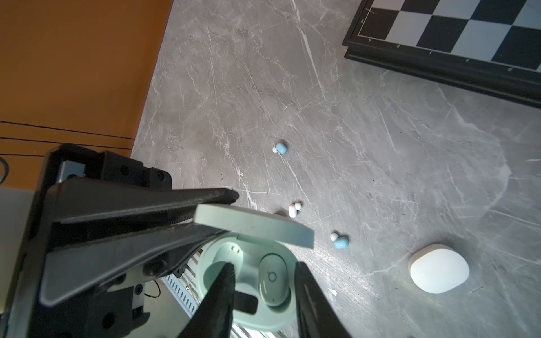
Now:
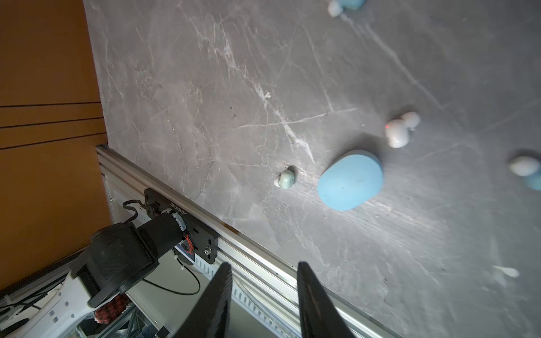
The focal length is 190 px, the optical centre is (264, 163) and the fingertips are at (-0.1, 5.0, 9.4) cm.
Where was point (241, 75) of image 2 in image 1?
[231, 160]
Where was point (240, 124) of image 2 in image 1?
[223, 184]
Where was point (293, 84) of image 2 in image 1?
[254, 173]
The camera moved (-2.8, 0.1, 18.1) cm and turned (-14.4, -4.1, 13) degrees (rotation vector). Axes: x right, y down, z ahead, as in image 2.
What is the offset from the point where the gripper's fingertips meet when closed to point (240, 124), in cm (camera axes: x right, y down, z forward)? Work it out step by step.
In image 1: (223, 184)
Lens distortion: small, but non-square pixels can throw off triangulation
Depth ≈ 24.0 cm
Right of the camera ≈ -3.1 cm
Down from the camera ≈ -4.6 cm
Offset = (right, down, depth) - fingertips = (-3.1, -4.6, 24.0) - (-0.1, 5.0, 9.4) = (-3.0, -9.6, 14.6) cm
If I closed now, would that point be between the fingertips? no
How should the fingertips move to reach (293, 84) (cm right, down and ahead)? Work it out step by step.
In image 1: (254, 173)
Lens distortion: small, but non-square pixels can throw off triangulation
Depth ≈ 19.3 cm
Right of the camera ≈ 2.9 cm
Down from the camera ≈ -7.5 cm
Offset = (right, down, depth) - fingertips = (2.9, -7.5, 19.3) - (-0.1, 5.0, 9.4) = (3.0, -12.5, 9.9) cm
If I closed now, would that point be between the fingertips? no
